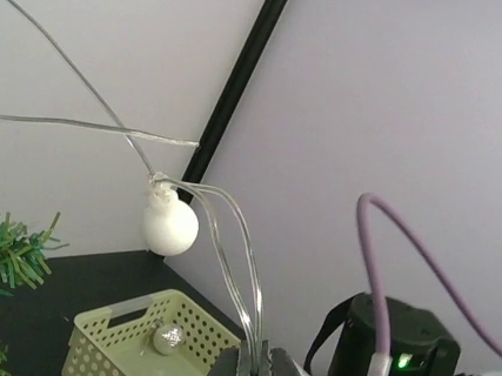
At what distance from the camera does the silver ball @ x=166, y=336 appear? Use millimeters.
683mm.

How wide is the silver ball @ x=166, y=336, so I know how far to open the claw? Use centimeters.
4.8cm.

